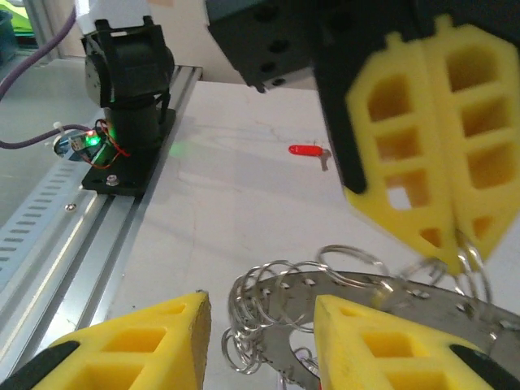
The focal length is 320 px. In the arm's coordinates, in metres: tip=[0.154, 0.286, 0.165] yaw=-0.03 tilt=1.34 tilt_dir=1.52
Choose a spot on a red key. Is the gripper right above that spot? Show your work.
Red key: pixel (307, 150)
Where the gripper would land: below the image
Error right in the image ~ 0.078 m
Error up in the image ~ 0.335 m
Image right, in the arm's axes = (cos(yaw), sin(yaw)) = (cos(-0.03), sin(-0.03)) = (1.000, -0.030)
Image up, in the arm's axes = (-sin(yaw), cos(yaw)) = (0.030, 1.000)
Move = error right * image right + error up * image up = 0.078 * (1.000, -0.030) + 0.335 * (0.030, 1.000) = (0.088, 0.333) m
Target = tip + move = (0.154, 0.286) + (0.088, 0.333) = (0.242, 0.619) m
Length of the move = sqrt(0.088**2 + 0.333**2) = 0.344 m
Lined up (within 0.02 m)? 0.344 >= 0.02, so no
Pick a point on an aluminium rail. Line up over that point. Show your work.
Aluminium rail: pixel (73, 236)
Where the gripper would land: below the image
Error right in the image ~ -0.167 m
Error up in the image ~ 0.156 m
Image right, in the arm's axes = (cos(yaw), sin(yaw)) = (cos(-0.03), sin(-0.03)) = (1.000, -0.030)
Image up, in the arm's axes = (-sin(yaw), cos(yaw)) = (0.030, 1.000)
Move = error right * image right + error up * image up = -0.167 * (1.000, -0.030) + 0.156 * (0.030, 1.000) = (-0.162, 0.161) m
Target = tip + move = (0.154, 0.286) + (-0.162, 0.161) = (-0.008, 0.447) m
Length of the move = sqrt((-0.162)**2 + 0.161**2) = 0.228 m
Lined up before the move (within 0.02 m)? 0.228 >= 0.02, so no
